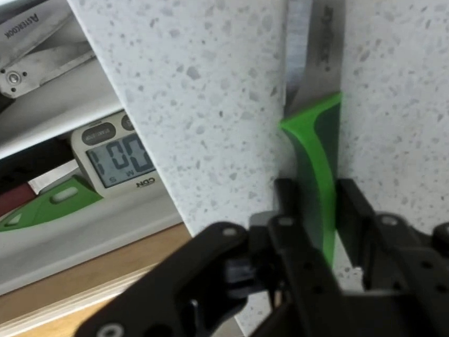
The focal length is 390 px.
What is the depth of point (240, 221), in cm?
17.5
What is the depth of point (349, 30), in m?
0.150
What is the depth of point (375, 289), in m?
0.124
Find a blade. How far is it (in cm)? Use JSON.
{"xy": [48, 64], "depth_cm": 27.8}
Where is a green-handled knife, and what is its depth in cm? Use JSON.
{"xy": [310, 123], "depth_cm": 14.7}
